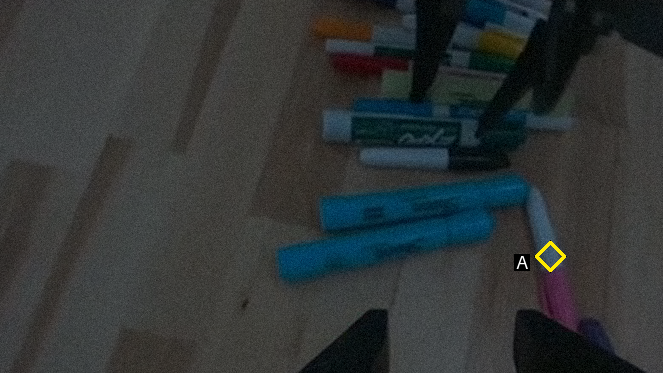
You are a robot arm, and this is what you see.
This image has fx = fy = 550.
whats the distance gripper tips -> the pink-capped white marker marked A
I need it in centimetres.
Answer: 21.8 centimeters.
